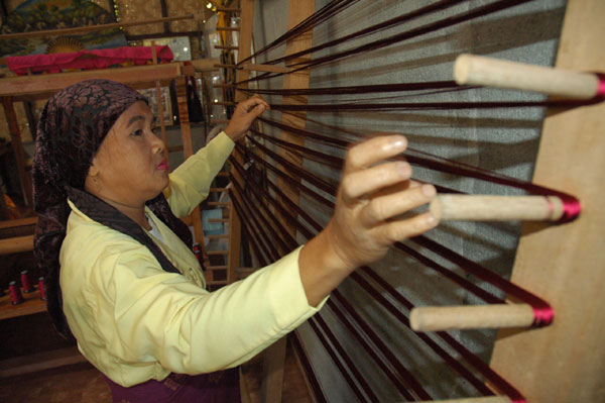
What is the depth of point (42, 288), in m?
2.496
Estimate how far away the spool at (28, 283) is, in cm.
258.2
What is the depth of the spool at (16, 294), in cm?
247.7
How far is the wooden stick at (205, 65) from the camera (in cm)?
271.4
